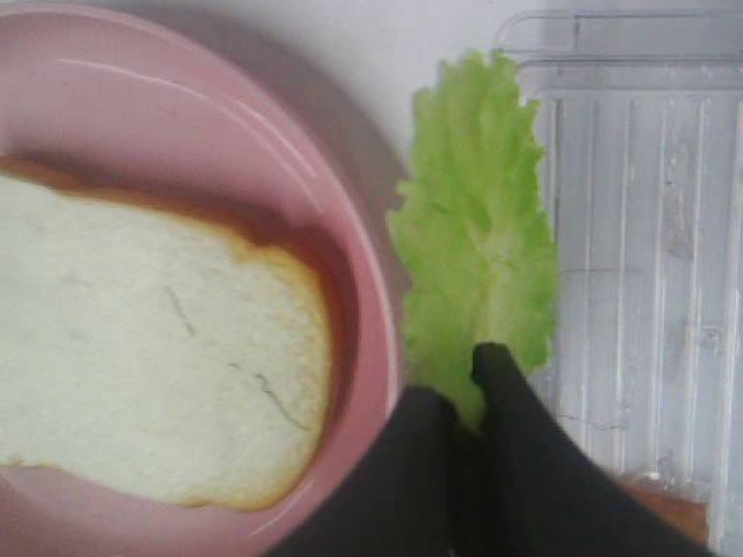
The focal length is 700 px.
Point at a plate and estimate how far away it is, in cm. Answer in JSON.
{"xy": [110, 97], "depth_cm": 23.6}
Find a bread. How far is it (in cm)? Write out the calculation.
Pixel: (166, 339)
Edge pixels: (117, 488), (182, 206)
Size in pixels = sqrt((182 - 117)**2 + (488 - 206)**2) = 289 px
True size ~ 10.1 cm
Distance = focal length * true size / size in pixels = 700 * 10.1 / 289 = 24.5 cm
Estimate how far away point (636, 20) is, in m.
0.217
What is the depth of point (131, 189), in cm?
24.1
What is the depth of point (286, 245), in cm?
22.6
